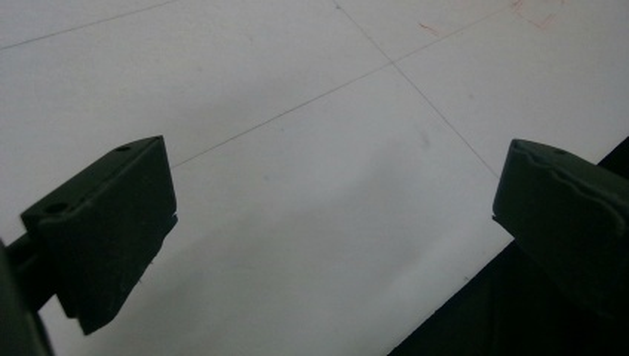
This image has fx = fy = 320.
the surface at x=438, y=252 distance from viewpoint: 13.2 cm
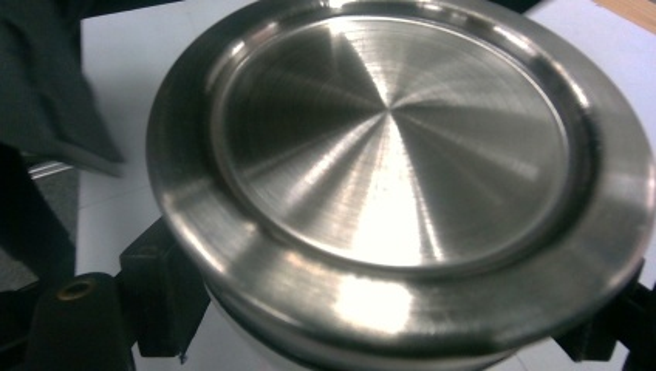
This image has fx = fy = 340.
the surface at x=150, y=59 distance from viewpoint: 31.0 cm
